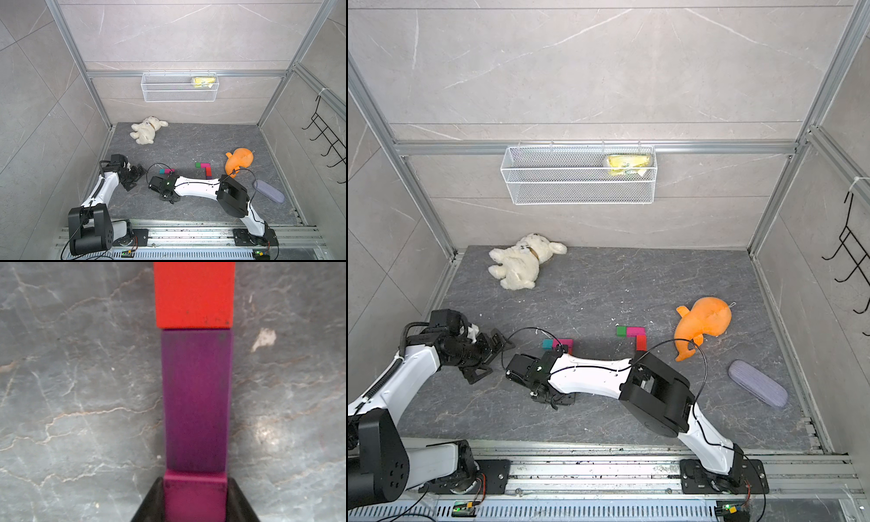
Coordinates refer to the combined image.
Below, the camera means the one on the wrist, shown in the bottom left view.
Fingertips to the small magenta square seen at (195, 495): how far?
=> About 1.7 cm.
